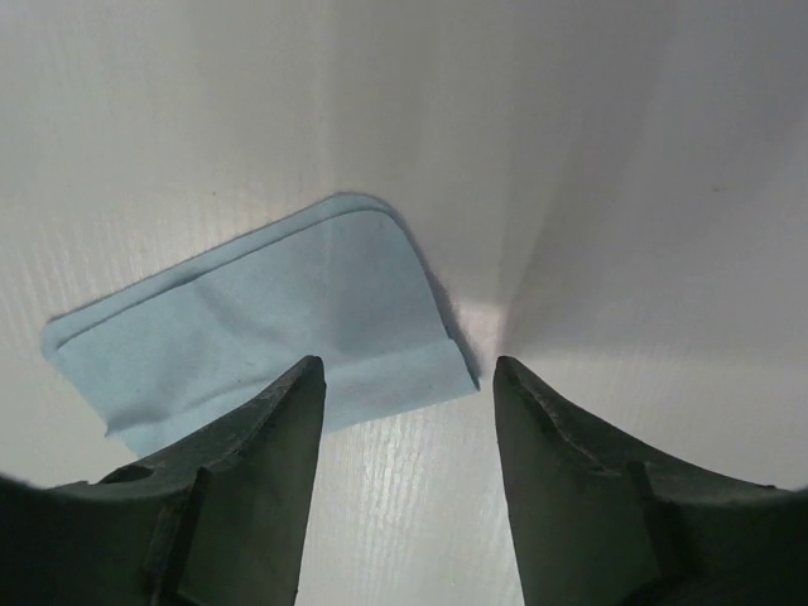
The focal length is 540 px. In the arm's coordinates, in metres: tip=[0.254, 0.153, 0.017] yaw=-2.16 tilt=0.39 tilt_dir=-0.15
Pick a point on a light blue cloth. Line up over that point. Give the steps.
Light blue cloth: at (311, 287)
Where the gripper would land: (414, 345)
Offset right in the image ≈ -0.029 m
Offset up in the image ≈ 0.017 m
Image right, in the arm's axes = (cos(yaw), sin(yaw)) = (cos(-2.16), sin(-2.16)) = (-0.556, -0.831)
Image up, in the arm's axes = (-sin(yaw), cos(yaw)) = (0.831, -0.556)
Move = offset right * image right + offset up * image up = -0.029 * (-0.556, -0.831) + 0.017 * (0.831, -0.556) = (0.030, 0.015) m
Goal = tip + move = (0.254, 0.153) + (0.030, 0.015) = (0.284, 0.168) m
Length of the move = sqrt(0.030^2 + 0.015^2) = 0.034 m
Lined up before the move (within 0.02 m)? 0.034 >= 0.02, so no
